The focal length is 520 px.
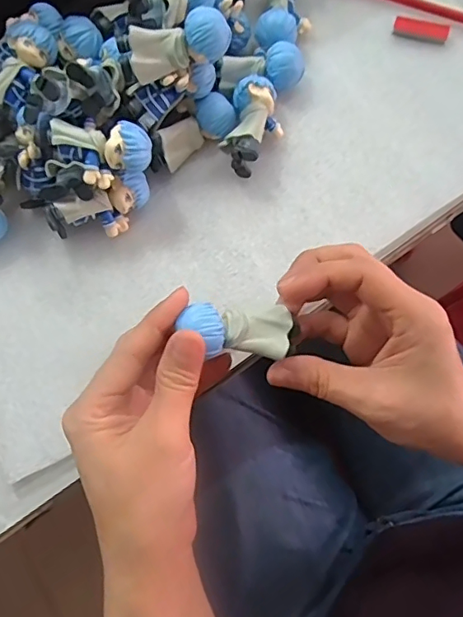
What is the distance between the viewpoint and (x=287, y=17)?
33.8 centimetres

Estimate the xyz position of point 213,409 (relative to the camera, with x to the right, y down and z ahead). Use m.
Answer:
(-0.015, 0.086, 0.444)

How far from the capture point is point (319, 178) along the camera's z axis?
33.3 cm

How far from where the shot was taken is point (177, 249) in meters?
0.325

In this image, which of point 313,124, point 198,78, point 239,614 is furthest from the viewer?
point 239,614

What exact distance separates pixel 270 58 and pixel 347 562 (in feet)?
1.280

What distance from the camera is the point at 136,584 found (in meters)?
0.222

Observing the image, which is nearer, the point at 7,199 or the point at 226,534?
the point at 7,199

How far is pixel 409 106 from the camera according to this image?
0.339 metres

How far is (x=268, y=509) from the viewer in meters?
0.430

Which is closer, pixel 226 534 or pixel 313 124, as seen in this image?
pixel 313 124

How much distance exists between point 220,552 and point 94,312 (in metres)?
0.226

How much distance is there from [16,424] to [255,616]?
0.791ft

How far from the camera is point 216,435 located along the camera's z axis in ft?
1.437

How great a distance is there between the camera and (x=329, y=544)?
0.432m

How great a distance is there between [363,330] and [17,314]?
0.679 feet

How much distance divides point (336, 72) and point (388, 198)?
0.102 m

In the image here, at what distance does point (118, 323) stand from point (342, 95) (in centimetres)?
21.2

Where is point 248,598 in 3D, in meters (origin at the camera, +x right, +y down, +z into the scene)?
(0.013, 0.223, 0.403)

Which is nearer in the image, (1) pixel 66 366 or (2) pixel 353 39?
(1) pixel 66 366

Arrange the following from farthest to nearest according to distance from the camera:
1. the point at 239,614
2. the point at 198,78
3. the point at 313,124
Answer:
the point at 239,614 → the point at 313,124 → the point at 198,78

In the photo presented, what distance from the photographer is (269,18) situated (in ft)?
1.114

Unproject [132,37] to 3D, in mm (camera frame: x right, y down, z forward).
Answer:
(-54, -146, 277)
